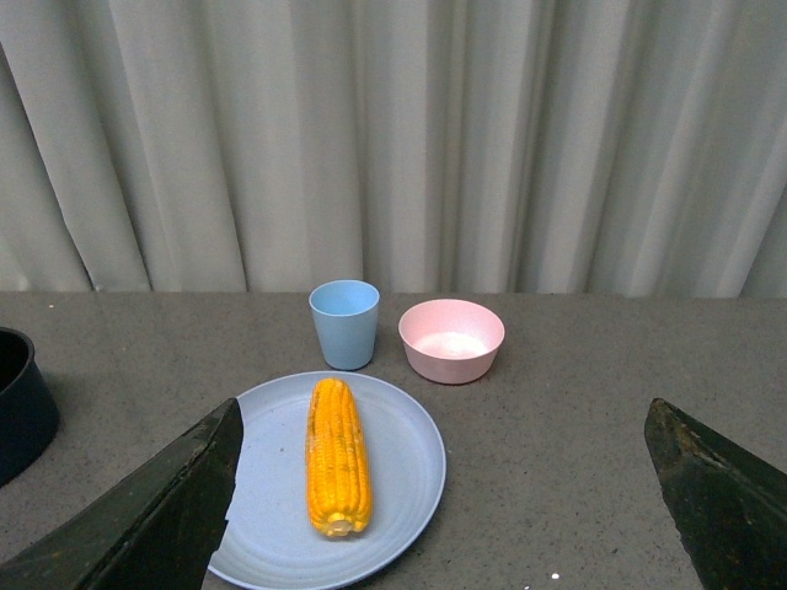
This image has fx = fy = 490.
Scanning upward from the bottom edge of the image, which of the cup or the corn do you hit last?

The cup.

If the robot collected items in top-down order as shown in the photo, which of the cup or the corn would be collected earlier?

The cup.

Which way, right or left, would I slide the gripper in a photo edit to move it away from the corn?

Right.

